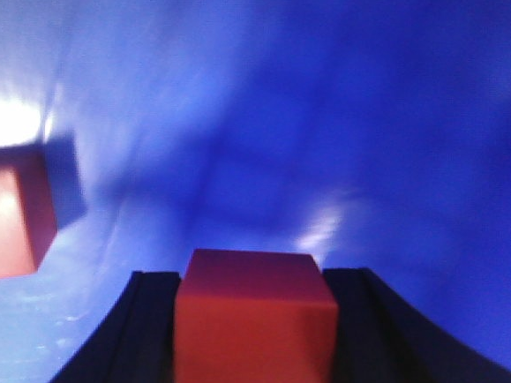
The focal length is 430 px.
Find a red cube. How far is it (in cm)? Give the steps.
Pixel: (255, 321)
Edge pixels: (175, 328), (335, 328)
Size in the image = 335 − 175 = 160 px
True size ≈ 3.3 cm
Depth = focal length × true size / size in the image = 430 × 3.3 / 160 = 8.9 cm
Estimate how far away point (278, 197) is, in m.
0.198
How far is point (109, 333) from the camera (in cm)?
8.6
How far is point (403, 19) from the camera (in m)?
0.192
